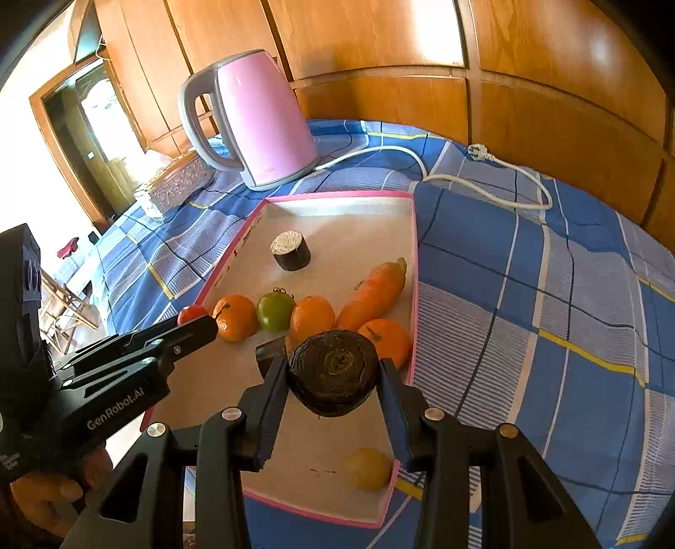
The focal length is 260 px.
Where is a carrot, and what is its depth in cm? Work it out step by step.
Position in the image: (378, 292)
Opposite edges: (360, 284), (389, 310)
Span in the image = sqrt((389 - 360)**2 + (310 - 284)**2) = 39 px
Real span ~ 3.0 cm
Distance from the camera = focal length * real span / span in the image = 260 * 3.0 / 39 = 20.0 cm
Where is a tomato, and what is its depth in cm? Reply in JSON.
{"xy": [188, 313], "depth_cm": 16.5}
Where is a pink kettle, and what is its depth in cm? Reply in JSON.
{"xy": [261, 123], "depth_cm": 31.3}
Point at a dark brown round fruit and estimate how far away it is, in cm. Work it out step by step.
Position in the image: (333, 370)
Opposite edges: (299, 400), (370, 341)
Span in the image = sqrt((370 - 299)**2 + (400 - 341)**2) = 92 px
Real span ~ 4.1 cm
Distance from the camera = focal length * real span / span in the image = 260 * 4.1 / 92 = 11.6 cm
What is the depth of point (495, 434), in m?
0.062
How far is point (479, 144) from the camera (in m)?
0.339
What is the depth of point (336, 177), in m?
0.347
